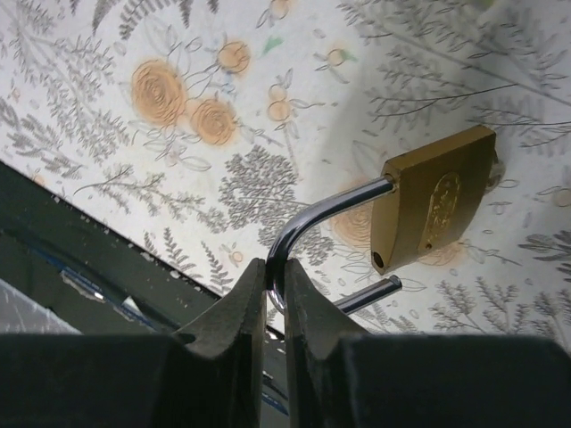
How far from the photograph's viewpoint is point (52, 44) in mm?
249

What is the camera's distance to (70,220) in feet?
0.988

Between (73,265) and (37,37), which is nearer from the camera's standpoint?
(37,37)

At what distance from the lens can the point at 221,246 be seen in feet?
0.867

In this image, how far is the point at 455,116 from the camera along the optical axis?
19.2cm

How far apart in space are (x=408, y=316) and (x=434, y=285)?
27 mm

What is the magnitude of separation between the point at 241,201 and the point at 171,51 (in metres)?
0.098

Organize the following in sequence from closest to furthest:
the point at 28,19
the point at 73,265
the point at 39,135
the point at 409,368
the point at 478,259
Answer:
the point at 409,368 < the point at 478,259 < the point at 28,19 < the point at 39,135 < the point at 73,265

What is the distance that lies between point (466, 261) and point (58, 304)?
334 mm

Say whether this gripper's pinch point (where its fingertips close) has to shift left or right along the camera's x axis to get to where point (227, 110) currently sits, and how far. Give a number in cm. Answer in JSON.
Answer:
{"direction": "left", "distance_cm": 3.0}

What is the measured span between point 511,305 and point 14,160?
362mm

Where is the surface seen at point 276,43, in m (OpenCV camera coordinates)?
(-0.005, -0.091, 0.206)

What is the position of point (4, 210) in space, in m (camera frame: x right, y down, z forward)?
(-0.239, -0.003, 0.321)

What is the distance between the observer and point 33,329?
0.367 meters

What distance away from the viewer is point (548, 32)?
169 mm

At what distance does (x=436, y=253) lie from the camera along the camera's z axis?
0.219 meters

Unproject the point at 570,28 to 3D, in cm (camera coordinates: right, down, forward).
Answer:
(12.1, -7.9, 16.6)

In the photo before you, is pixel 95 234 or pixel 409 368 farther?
pixel 95 234

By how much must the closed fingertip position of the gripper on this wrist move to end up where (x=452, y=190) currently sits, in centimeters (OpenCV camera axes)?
(7.4, -3.0, 1.3)

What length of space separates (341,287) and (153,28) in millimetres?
193

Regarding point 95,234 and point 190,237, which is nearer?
point 190,237

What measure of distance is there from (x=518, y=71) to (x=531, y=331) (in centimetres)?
14.1

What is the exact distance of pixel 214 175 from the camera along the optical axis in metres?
0.246

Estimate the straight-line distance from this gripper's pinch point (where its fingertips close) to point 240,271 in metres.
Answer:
0.122

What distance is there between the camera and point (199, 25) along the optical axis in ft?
0.706

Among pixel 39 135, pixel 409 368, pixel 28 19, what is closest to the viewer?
pixel 409 368

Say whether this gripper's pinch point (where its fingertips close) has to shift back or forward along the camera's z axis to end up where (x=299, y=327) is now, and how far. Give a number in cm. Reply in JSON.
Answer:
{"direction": "back", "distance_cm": 6.6}
